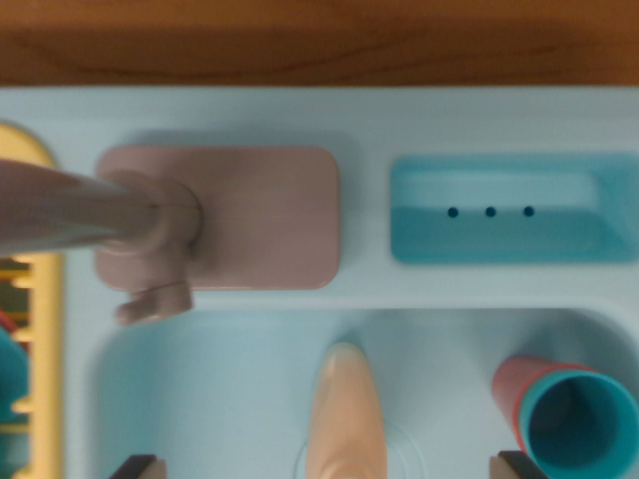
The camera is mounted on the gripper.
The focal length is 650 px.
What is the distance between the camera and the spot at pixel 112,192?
155 mm
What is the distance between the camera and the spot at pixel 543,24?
333 mm
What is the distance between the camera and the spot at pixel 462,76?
334 mm
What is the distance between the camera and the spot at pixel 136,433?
276 mm
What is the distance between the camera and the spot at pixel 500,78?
334 mm
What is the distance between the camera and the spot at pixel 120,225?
159 mm
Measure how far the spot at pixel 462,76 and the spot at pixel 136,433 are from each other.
230 mm
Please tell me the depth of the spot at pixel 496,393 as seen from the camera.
280 mm
